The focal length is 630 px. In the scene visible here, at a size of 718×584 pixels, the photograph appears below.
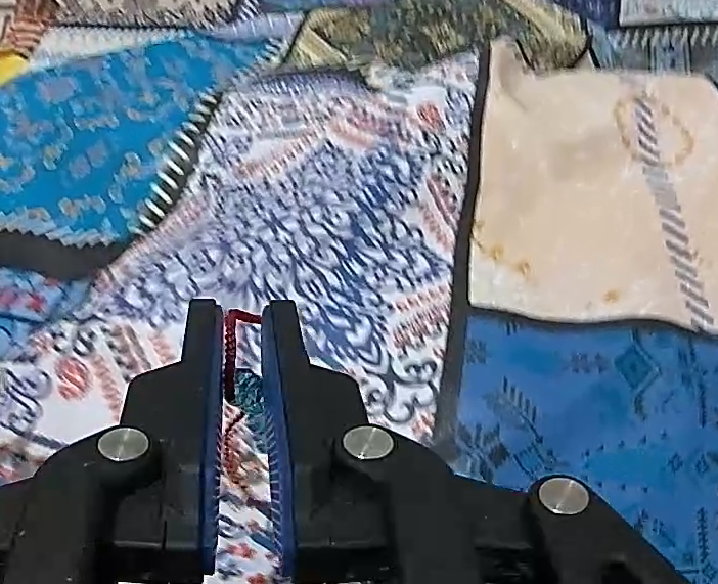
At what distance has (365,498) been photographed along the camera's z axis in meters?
0.082

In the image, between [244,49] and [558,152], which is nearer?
[558,152]

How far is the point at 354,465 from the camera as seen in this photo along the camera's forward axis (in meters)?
0.083

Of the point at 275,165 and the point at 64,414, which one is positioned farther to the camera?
the point at 275,165

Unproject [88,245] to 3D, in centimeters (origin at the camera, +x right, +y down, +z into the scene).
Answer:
(-14.5, -2.2, 31.9)

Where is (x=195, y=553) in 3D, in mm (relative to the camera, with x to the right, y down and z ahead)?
(-18, 33, 73)

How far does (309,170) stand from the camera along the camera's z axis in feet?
0.953

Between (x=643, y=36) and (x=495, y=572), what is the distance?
0.560 m

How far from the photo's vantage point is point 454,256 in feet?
0.860

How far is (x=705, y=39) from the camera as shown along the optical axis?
47.8 cm

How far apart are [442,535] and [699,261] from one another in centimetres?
24.1

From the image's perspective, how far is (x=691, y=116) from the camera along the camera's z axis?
0.335 m

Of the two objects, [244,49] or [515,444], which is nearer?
[515,444]

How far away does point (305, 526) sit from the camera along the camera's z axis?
77 mm

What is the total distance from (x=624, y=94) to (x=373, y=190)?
0.183m

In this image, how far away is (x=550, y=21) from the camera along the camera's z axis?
0.477 metres

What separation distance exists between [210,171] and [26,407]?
181mm
